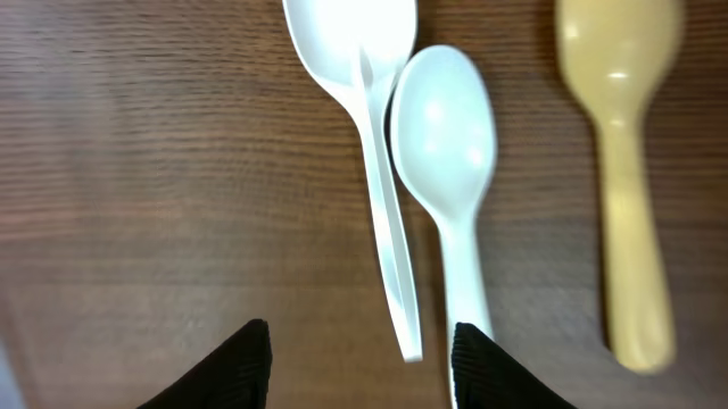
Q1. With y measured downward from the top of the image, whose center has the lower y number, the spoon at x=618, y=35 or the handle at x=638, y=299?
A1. the spoon

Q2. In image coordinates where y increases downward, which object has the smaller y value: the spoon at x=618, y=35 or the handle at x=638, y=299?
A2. the spoon

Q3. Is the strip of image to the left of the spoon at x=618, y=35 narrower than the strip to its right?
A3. no

